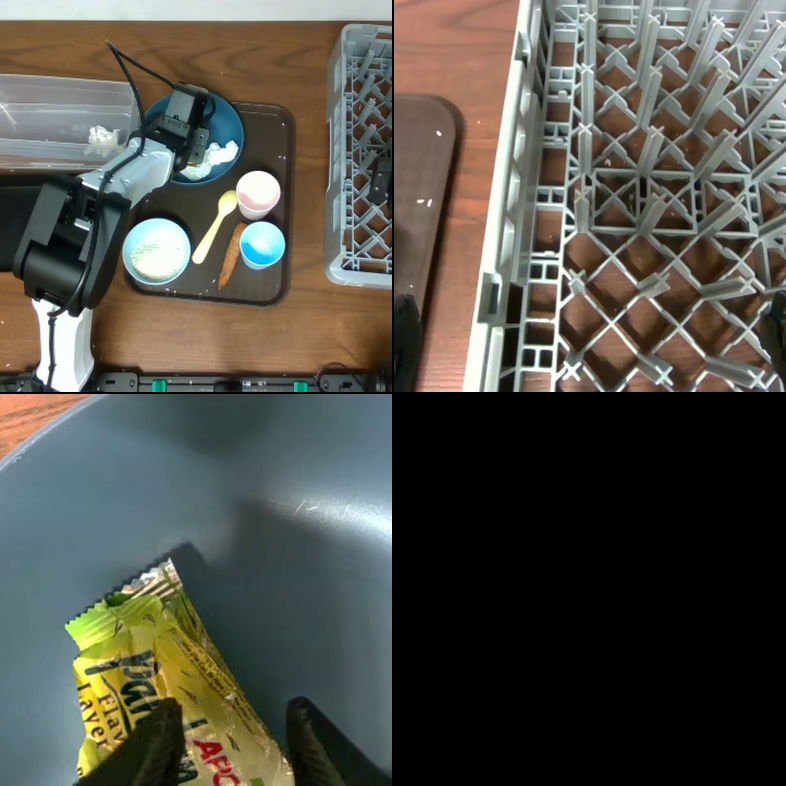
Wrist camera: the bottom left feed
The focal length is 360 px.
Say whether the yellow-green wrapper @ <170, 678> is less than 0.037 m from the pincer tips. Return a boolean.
true

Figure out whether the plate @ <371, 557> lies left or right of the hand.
right

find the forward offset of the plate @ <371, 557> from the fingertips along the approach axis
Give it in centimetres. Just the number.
2.7

